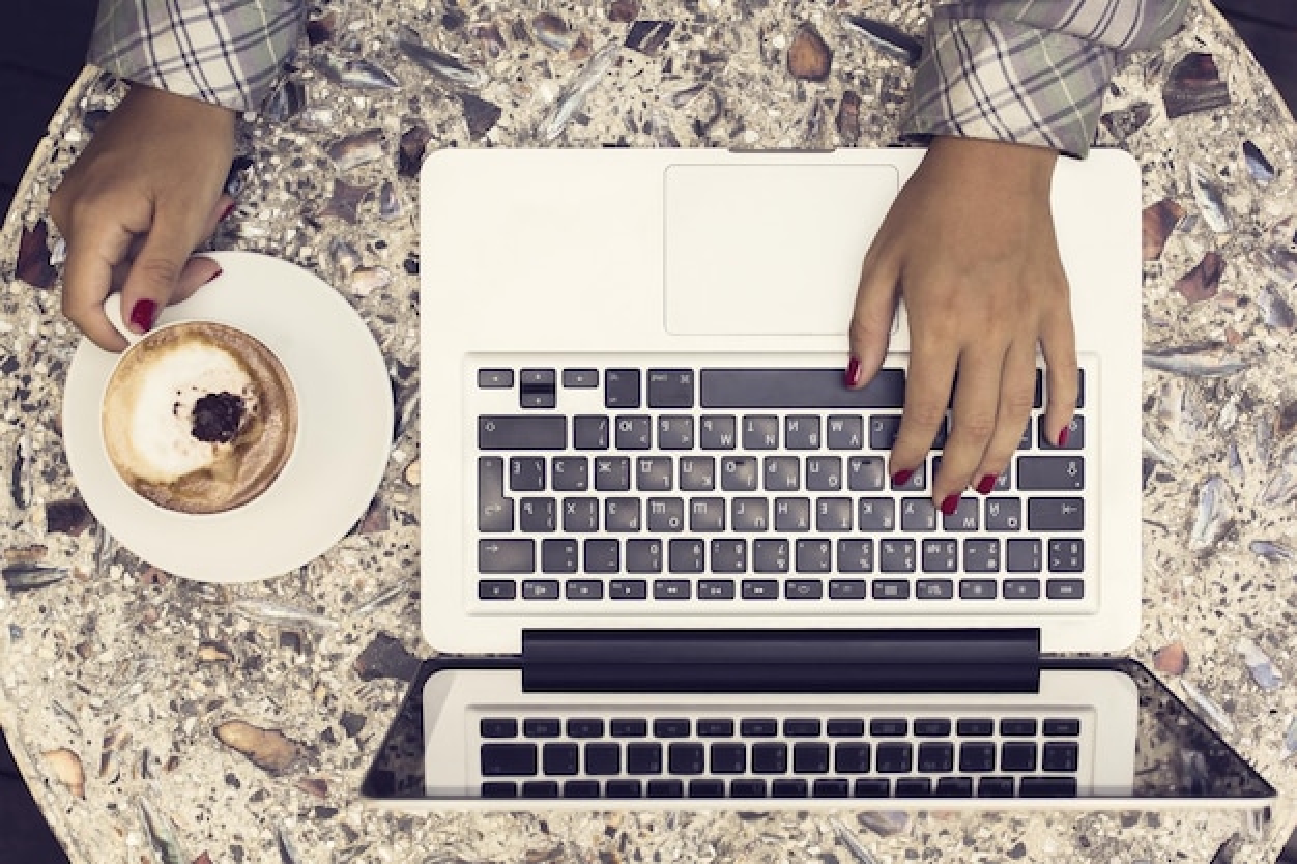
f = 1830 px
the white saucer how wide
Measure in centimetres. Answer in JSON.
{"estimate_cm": 14.1}
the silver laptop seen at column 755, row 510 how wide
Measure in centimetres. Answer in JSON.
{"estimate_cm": 29.9}
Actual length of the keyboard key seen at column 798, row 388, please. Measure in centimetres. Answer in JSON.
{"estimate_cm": 8.5}
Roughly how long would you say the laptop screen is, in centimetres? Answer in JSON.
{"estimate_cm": 36.0}
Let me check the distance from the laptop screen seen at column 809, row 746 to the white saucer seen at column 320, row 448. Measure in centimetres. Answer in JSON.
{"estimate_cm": 24.4}
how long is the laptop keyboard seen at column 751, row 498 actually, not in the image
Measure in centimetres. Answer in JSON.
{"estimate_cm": 25.8}
